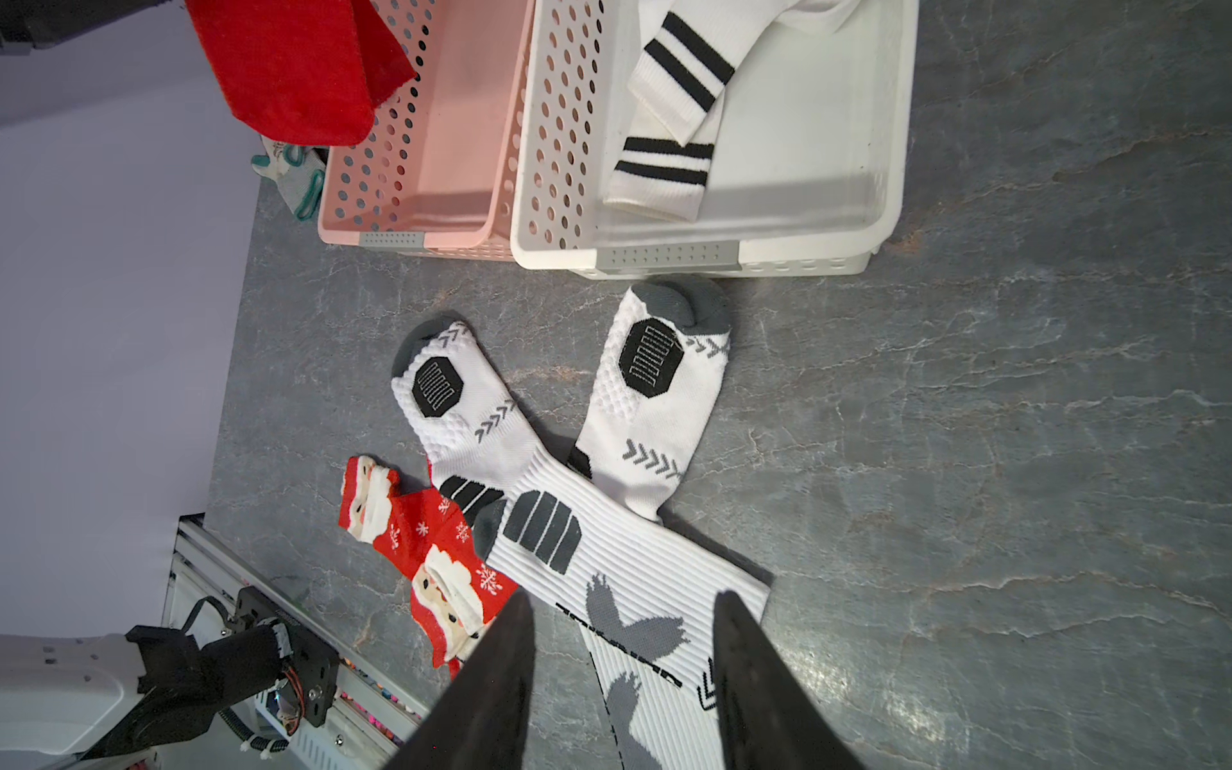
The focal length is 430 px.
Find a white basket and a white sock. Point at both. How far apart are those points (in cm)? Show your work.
White basket: at (802, 204), depth ≈ 27.0 cm
White sock: at (665, 348), depth ≈ 29.9 cm
Difference in the image plane ≈ 11.7 cm
Depth difference = 29.9 − 27.0 = 2.9 cm
Distance = √(difference in the image plane² + depth difference²) = √(11.7² + 2.9²) = 12.1 cm
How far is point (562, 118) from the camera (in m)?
0.300
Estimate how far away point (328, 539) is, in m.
0.470
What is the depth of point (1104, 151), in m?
0.211
